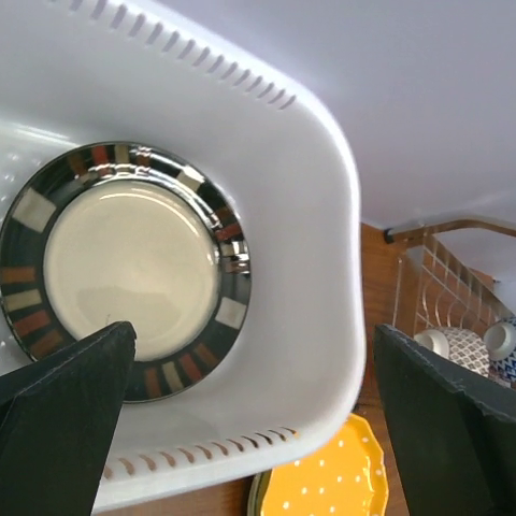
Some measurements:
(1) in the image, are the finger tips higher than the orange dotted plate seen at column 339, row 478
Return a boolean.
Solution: true
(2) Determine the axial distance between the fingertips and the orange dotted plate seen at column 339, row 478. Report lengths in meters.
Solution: approximately 0.051 m
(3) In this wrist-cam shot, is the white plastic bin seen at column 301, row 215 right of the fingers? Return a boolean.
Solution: true
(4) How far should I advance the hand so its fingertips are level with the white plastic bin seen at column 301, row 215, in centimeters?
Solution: approximately 22.4 cm
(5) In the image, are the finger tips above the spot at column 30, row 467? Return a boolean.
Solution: true
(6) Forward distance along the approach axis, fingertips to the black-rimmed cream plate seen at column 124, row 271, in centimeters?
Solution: approximately 15.9 cm
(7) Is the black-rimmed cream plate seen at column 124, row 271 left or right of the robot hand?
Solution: left
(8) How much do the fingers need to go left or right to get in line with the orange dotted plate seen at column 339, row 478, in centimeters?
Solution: 8.1 cm to the right
